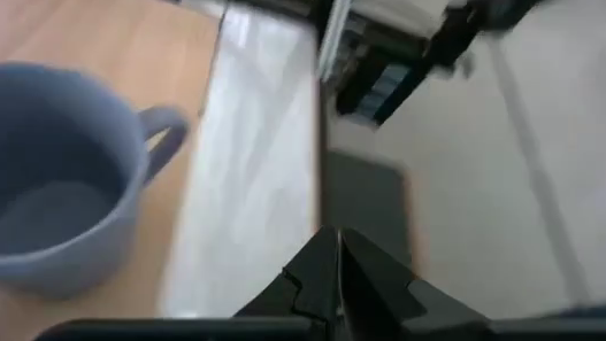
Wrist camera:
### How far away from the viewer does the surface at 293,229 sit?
Roughly 45.0cm from the viewpoint.

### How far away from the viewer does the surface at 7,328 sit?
Roughly 19.0cm from the viewpoint.

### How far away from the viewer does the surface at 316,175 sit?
Roughly 50.3cm from the viewpoint.

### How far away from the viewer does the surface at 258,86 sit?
Roughly 54.2cm from the viewpoint.

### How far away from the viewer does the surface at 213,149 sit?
Roughly 46.3cm from the viewpoint.

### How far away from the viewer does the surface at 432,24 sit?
Roughly 76.4cm from the viewpoint.

